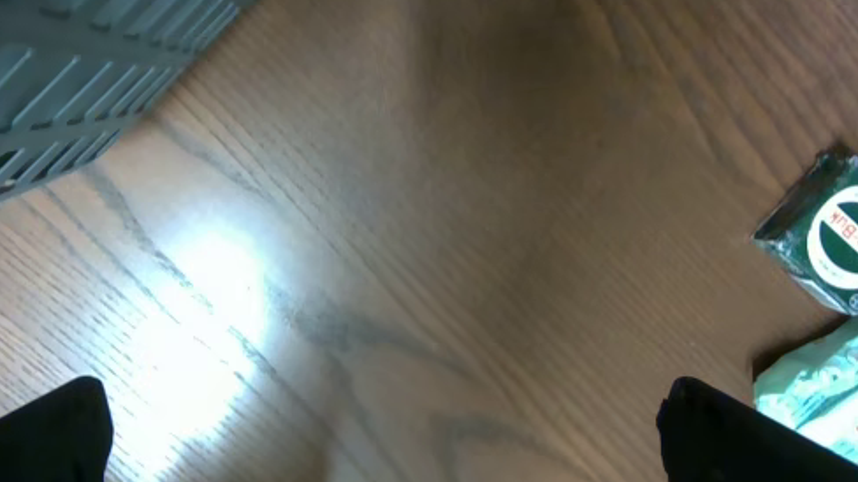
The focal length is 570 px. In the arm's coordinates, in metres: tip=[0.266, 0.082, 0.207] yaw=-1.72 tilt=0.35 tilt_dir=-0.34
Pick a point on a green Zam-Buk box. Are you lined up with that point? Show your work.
Green Zam-Buk box: pixel (843, 229)
Going straight down, the gripper lands at: (352, 225)
Gap right in the picture ≈ 0.257 m
Gap up in the picture ≈ 0.003 m
Picture right, in the arm's axes = (cos(yaw), sin(yaw)) = (cos(-1.72), sin(-1.72)) = (-0.149, -0.989)
Picture up, in the arm's axes = (-sin(yaw), cos(yaw)) = (0.989, -0.149)
Move = gap right × picture right + gap up × picture up = 0.257 × (-0.149, -0.989) + 0.003 × (0.989, -0.149) = (-0.035, -0.255) m
New position = tip + move = (0.266, 0.082) + (-0.035, -0.255) = (0.231, -0.173) m
Length of the move = √((-0.035)² + (-0.255)²) = 0.257 m
Lined up (within 0.02 m)? 0.257 ≥ 0.02, so no
